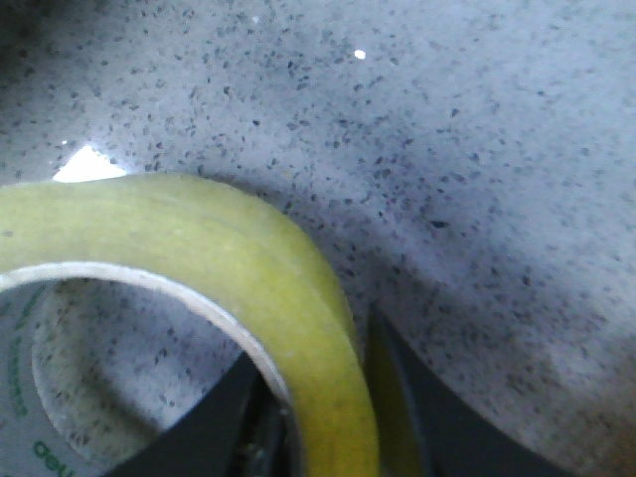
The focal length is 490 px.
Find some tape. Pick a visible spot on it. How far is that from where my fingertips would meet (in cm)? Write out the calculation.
Where the fingertips would meet: at (327, 361), depth ~ 11.7 cm
Tape: at (197, 240), depth ~ 8.2 cm
Forward = object depth - fingertip depth = 8.2 - 11.7 = -3.5 cm
Right of the fingertips ~ -2.3 cm
Down from the fingertips ~ -3.0 cm
Total distance = sqrt(forward**2 + right**2 + down**2) = sqrt((-3.5)**2 + (-2.3)**2 + (-3.0)**2) = 5.2 cm
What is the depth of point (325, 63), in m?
0.159
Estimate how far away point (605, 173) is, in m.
0.165
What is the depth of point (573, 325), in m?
0.167
